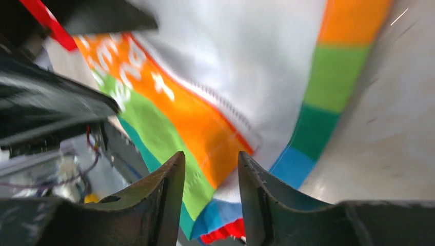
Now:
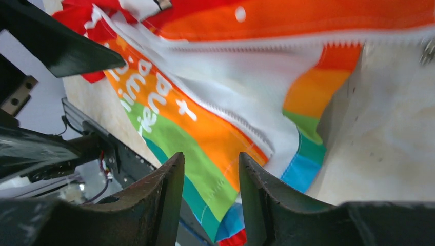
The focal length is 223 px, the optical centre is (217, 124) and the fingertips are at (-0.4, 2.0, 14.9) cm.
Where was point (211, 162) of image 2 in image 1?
[188, 150]
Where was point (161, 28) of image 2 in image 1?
out of view
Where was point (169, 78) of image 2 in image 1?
[142, 47]
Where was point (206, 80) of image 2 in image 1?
[184, 50]
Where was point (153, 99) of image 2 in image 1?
[126, 71]
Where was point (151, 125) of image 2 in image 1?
[124, 103]
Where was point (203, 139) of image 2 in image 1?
[180, 122]
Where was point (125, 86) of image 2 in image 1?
[96, 54]
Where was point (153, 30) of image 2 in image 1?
out of view
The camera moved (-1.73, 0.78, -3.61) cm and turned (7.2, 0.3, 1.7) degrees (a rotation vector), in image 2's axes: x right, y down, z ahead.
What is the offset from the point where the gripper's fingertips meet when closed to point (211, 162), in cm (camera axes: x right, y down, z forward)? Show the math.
Same point in image 1: (188, 150)
Lens distortion: small
Corrected for the turn = (188, 150) rotated by (-7.2, -0.3, -1.7) degrees = (187, 180)
Shift in x = 187 − 211 = -24 px
Pixels from centre = 187 − 217 = -30 px
Depth = (focal length × move right − pixels from centre × move ahead) / shift = (223 × (-1.73) − (-30) × (-3.61)) / (-24) = (-385.79 − 108.3) / (-24) = -494.09 / (-24) = 20.6 cm
Right of the camera = (x − centre x) × depth / focal length = (211 − 217) × 20.6 / 223 = -0.6 cm
Down from the camera = (y − centre y) × depth / focal length = (162 − 124) × 20.6 / 223 = 3.5 cm
From the fingertips = (right, down, depth) − fingertips = (-0.6, 3.5, 20.6) − (-0.4, 2.0, 14.9) = (-0.2, 1.5, 5.7) cm
Between the fingers? no
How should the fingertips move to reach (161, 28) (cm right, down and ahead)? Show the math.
Same point in image 1: out of view, so can't triangulate
Estimated depth ≈ 20.5 cm
Right of the camera = (x − centre x) × depth / focal length = (161 − 217) × 20.5 / 223 = -5.1 cm
Down from the camera = (y − centre y) × depth / focal length = (28 − 124) × 20.5 / 223 = -8.8 cm
From the fingertips = (right, down, depth) − fingertips = (-5.1, -8.8, 20.5) − (-0.4, 2.0, 14.9) = (-4.7, -10.8, 5.6) cm
Between the fingers? no
